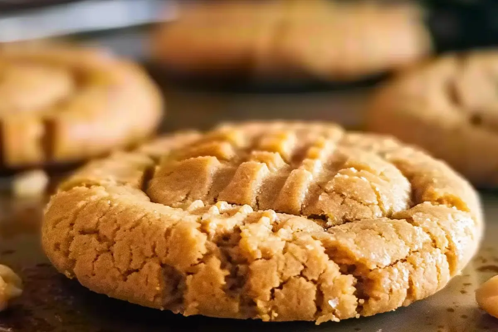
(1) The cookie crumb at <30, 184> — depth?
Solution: 17.7 centimeters
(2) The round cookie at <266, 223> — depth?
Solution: 12.8 centimeters
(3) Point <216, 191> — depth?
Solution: 13.7 centimeters
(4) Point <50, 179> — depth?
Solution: 18.0 centimeters
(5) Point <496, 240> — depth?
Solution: 15.3 centimeters
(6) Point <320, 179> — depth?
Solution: 13.7 centimeters
